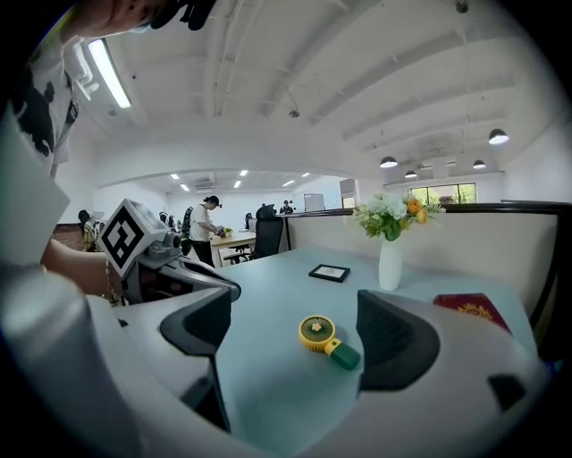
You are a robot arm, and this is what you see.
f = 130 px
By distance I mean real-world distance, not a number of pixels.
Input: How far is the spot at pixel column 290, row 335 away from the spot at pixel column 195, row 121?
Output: 12.3 feet
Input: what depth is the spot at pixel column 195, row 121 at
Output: 6.9 feet
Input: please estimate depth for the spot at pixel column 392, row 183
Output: 16.2 feet
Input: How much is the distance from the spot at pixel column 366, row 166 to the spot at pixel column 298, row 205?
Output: 10.3 feet
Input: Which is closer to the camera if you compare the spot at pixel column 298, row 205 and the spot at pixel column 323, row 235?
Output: the spot at pixel column 323, row 235
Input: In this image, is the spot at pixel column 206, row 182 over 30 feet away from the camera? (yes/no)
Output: no
